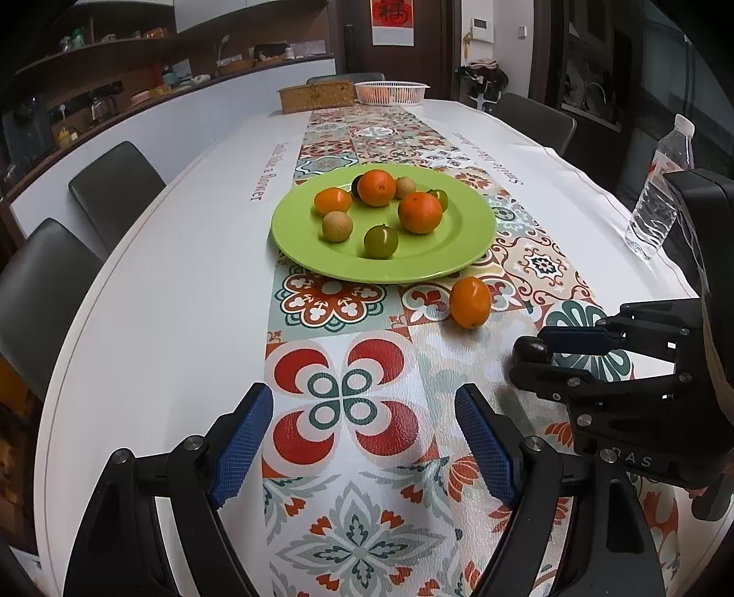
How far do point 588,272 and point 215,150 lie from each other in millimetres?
798

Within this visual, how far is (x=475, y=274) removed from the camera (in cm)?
22.4

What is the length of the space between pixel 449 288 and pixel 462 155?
1.112 feet

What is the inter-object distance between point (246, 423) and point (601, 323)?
0.197 meters

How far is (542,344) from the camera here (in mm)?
151

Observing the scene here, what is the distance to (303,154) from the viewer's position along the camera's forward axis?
0.439 m

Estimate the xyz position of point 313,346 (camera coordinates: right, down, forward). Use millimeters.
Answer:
(-34, 24, 187)

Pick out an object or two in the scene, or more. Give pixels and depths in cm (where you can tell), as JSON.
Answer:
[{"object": "water bottle", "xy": [658, 192]}, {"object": "dark plum", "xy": [531, 349], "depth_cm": 15.1}, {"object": "green plate", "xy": [464, 229], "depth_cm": 24.6}, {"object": "wicker box", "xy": [316, 98], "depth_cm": 74.7}, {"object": "white basket", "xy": [390, 92], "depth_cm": 72.2}]

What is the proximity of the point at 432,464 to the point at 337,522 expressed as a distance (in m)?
0.061

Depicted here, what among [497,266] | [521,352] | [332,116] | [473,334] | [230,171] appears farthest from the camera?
[332,116]

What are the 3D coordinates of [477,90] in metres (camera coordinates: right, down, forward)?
(0.832, -1.620, 1.469)

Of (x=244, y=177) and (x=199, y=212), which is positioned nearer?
(x=199, y=212)

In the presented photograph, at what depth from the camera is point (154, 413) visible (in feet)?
0.506

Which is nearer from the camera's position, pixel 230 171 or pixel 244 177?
pixel 244 177

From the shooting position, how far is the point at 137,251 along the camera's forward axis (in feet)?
0.961

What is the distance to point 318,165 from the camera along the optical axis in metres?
0.397

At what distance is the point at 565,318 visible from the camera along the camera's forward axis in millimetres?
189

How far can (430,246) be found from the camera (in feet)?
0.786
